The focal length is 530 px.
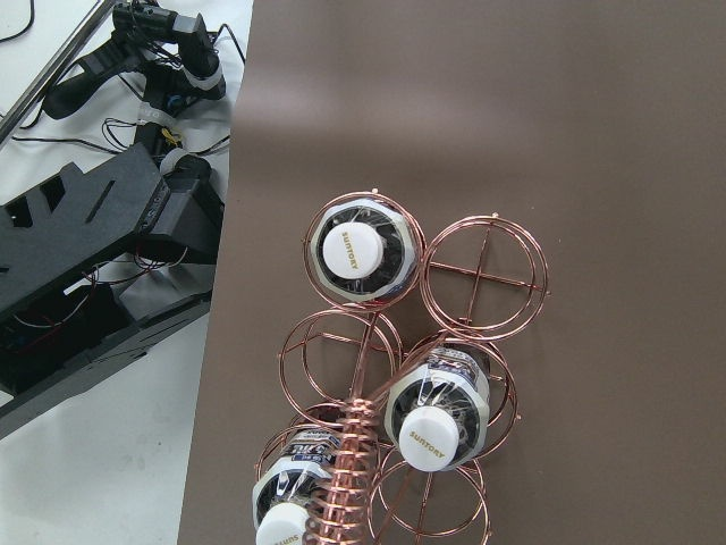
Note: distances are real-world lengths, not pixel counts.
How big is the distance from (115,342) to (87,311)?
132 mm

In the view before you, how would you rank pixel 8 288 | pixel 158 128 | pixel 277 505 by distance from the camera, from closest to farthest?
1. pixel 277 505
2. pixel 8 288
3. pixel 158 128

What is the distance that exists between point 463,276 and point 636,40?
249mm

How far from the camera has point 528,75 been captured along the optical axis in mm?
464

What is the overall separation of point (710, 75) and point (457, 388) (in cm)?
35.9

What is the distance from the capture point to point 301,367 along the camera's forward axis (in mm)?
506

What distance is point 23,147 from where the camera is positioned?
0.660 meters

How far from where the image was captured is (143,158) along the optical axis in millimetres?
530

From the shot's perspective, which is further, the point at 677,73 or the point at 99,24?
the point at 99,24

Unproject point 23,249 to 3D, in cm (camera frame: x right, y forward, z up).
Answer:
(-32.1, 49.7, 2.5)

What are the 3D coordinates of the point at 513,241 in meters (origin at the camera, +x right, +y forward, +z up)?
(0.134, 0.473, 0.031)

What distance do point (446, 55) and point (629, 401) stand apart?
13.64 inches

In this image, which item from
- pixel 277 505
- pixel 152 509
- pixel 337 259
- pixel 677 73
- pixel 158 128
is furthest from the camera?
pixel 152 509

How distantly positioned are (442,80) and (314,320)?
0.820 feet

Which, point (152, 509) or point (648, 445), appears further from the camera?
point (152, 509)

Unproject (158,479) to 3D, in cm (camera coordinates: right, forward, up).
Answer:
(-25.0, 64.1, -24.8)

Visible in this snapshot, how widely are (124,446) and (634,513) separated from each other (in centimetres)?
56.5

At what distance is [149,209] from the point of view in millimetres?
493

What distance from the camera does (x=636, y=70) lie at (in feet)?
1.474

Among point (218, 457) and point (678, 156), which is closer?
point (678, 156)

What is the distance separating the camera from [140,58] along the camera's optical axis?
559 millimetres

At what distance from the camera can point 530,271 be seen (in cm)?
47.2

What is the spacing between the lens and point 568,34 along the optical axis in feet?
1.499
